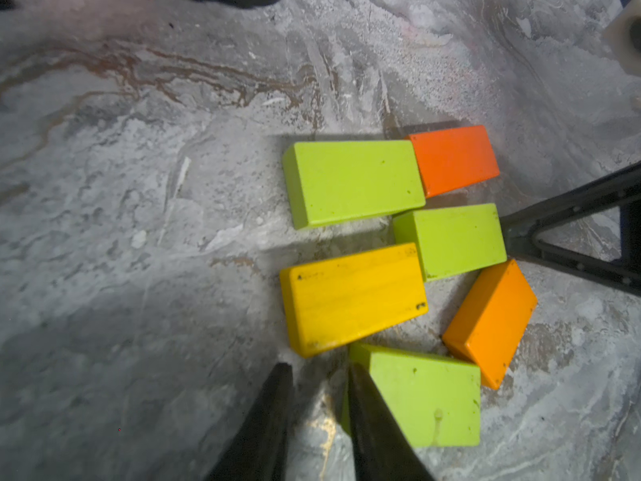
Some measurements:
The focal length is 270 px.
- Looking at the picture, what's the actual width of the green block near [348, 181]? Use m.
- About 0.029 m.
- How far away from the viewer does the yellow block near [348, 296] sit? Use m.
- I'd say 0.096 m.
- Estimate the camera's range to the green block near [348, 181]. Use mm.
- About 106 mm from the camera.
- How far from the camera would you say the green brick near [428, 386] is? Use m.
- Looks like 0.102 m.
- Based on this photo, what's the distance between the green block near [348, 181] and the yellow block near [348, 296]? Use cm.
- My estimate is 4.1 cm.
